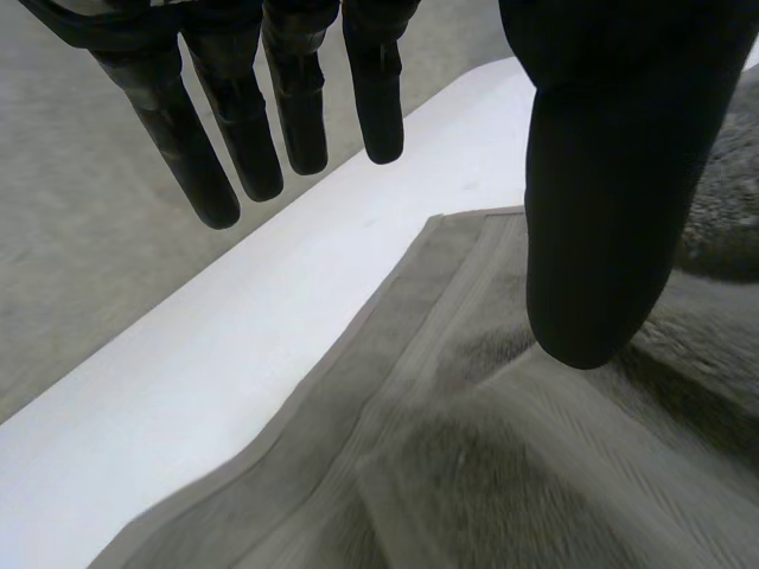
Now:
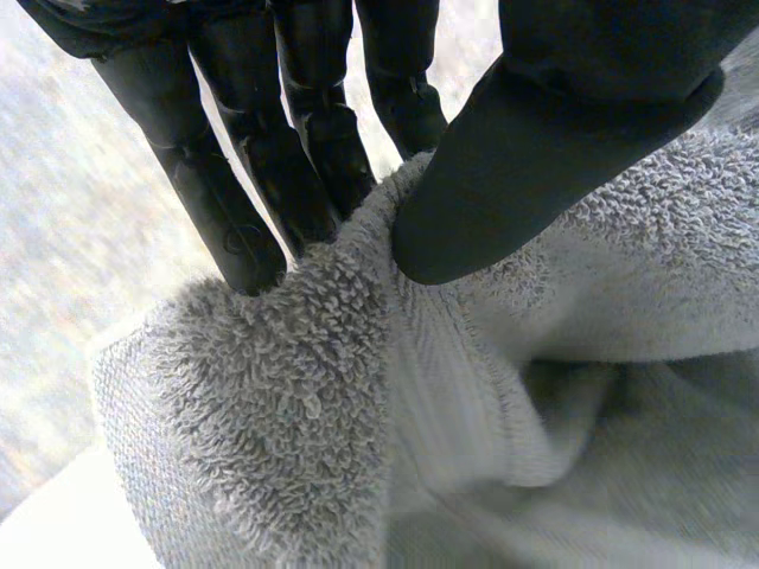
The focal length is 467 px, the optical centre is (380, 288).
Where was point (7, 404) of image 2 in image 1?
out of view
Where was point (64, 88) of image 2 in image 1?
out of view
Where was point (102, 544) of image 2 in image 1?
out of view
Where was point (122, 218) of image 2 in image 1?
out of view
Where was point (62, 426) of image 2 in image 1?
out of view
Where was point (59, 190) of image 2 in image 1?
out of view
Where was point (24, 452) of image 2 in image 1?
out of view
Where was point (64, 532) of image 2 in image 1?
out of view
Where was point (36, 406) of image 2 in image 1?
out of view
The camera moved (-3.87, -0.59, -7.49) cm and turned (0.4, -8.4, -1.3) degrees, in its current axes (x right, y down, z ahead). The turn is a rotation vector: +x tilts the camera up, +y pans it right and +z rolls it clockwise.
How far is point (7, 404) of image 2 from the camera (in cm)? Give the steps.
Same point in image 1: out of view, so can't triangulate
Estimated depth: about 59.7 cm
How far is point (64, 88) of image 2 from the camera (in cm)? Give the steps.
Same point in image 1: out of view, so can't triangulate
Estimated depth: about 56.8 cm
